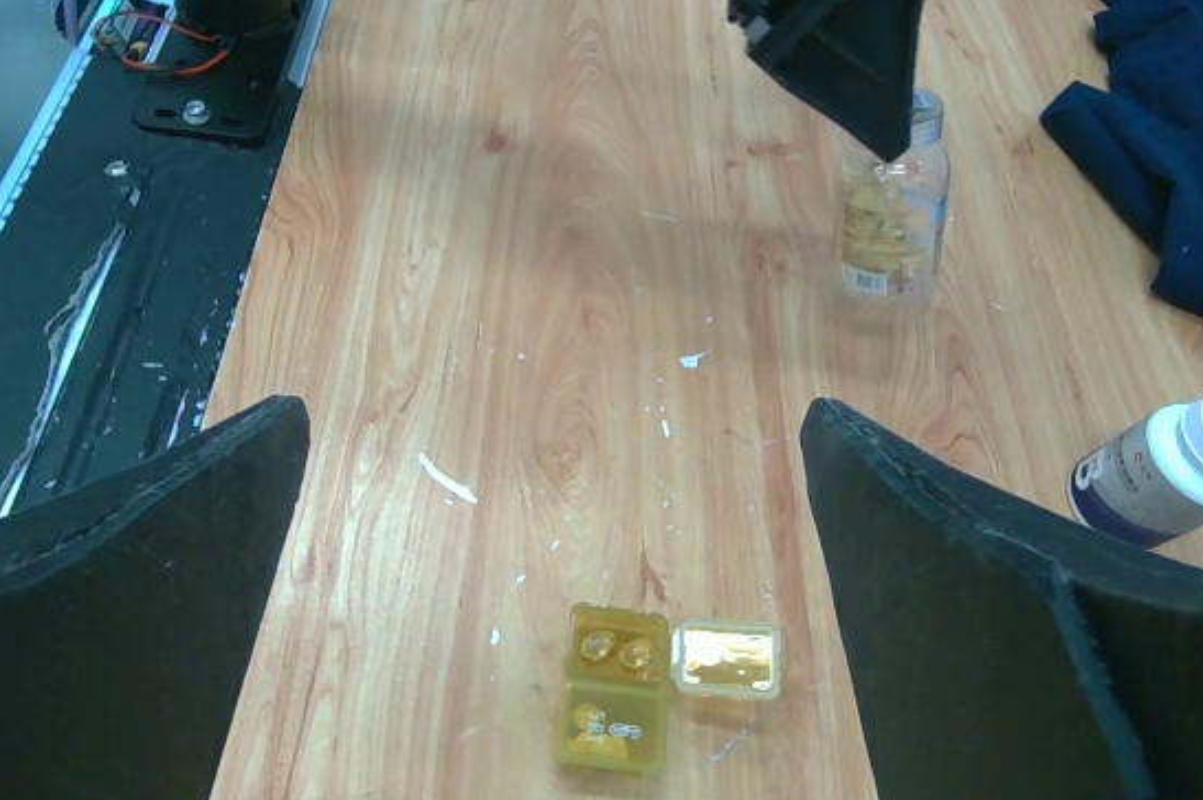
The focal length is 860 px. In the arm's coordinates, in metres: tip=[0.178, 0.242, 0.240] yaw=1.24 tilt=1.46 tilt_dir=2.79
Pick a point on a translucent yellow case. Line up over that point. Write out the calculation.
Translucent yellow case: pixel (612, 721)
Going straight down, the gripper lands at: (465, 678)
Offset right in the picture ~ 0.054 m
Offset up in the picture ~ -0.018 m
Picture right, in the arm's axes = (cos(yaw), sin(yaw)) = (cos(1.24), sin(1.24)) = (0.325, 0.946)
Picture up, in the arm's axes = (-sin(yaw), cos(yaw)) = (-0.946, 0.325)
Move = offset right * picture right + offset up * picture up = 0.054 * (0.325, 0.946) + (-0.018) * (-0.946, 0.325) = (0.035, 0.045) m
Goal = tip + move = (0.178, 0.242) + (0.035, 0.045) = (0.213, 0.287) m
Distance to move = sqrt(0.035**2 + 0.045**2) = 0.057 m
Lined up before moving (within 0.02 m)? 0.057 >= 0.02, so no
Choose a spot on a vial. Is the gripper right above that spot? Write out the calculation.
Vial: pixel (1190, 467)
Going straight down, the gripper lands at: (465, 678)
Offset right in the picture ~ 0.296 m
Offset up in the picture ~ 0.080 m
Picture right, in the arm's axes = (cos(yaw), sin(yaw)) = (cos(1.24), sin(1.24)) = (0.325, 0.946)
Picture up, in the arm's axes = (-sin(yaw), cos(yaw)) = (-0.946, 0.325)
Move = offset right * picture right + offset up * picture up = 0.296 * (0.325, 0.946) + 0.080 * (-0.946, 0.325) = (0.021, 0.306) m
Goal = tip + move = (0.178, 0.242) + (0.021, 0.306) = (0.199, 0.548) m
Distance to move = sqrt(0.021**2 + 0.306**2) = 0.307 m
Lined up (within 0.02 m)? 0.307 >= 0.02, so no
